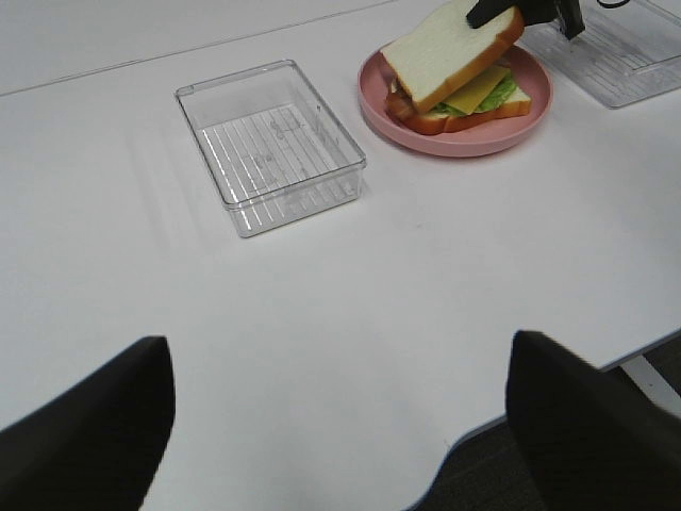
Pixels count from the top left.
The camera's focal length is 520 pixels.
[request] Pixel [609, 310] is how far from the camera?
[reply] 41.6 cm
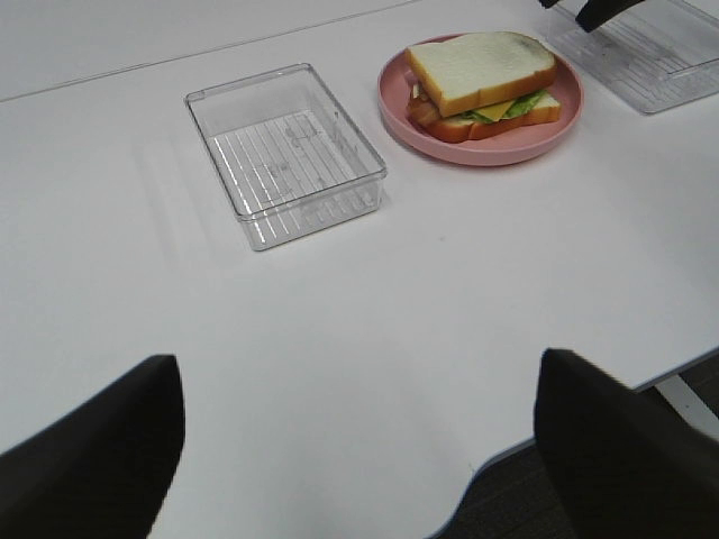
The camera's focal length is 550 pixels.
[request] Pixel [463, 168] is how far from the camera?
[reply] 53.8 cm
